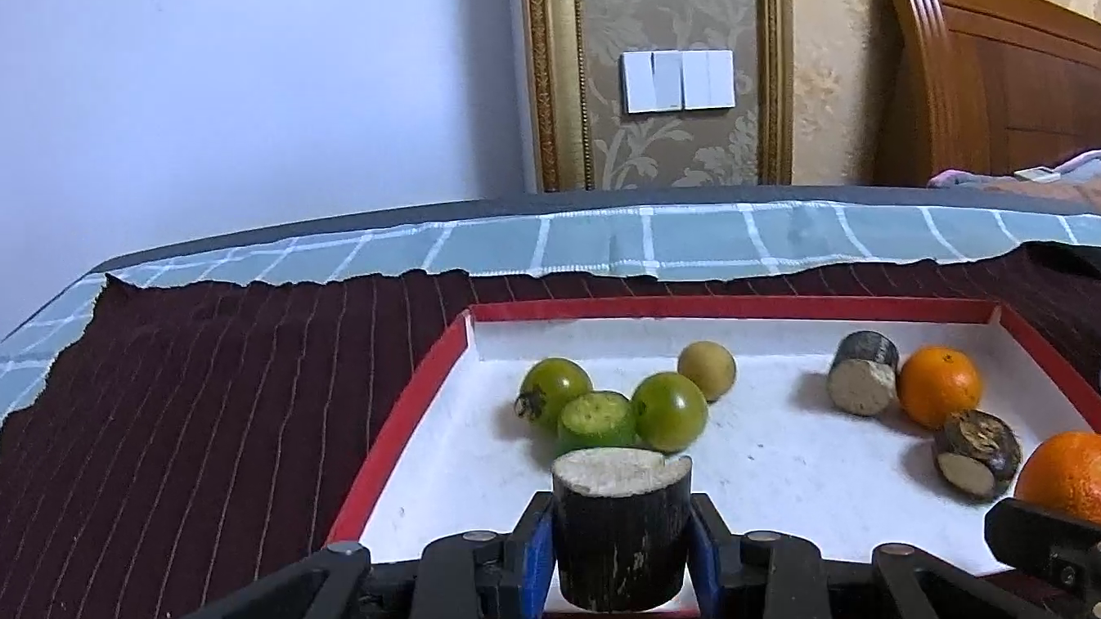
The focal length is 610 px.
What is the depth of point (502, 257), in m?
0.482
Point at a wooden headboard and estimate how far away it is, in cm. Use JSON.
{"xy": [1020, 87], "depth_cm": 96.3}
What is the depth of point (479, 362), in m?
0.332
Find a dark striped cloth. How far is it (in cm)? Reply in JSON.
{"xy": [177, 438], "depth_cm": 28.8}
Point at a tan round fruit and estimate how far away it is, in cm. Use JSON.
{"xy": [707, 370], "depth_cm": 28.8}
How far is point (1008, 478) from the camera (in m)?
0.215
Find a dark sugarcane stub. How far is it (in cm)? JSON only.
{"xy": [621, 530], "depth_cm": 12.6}
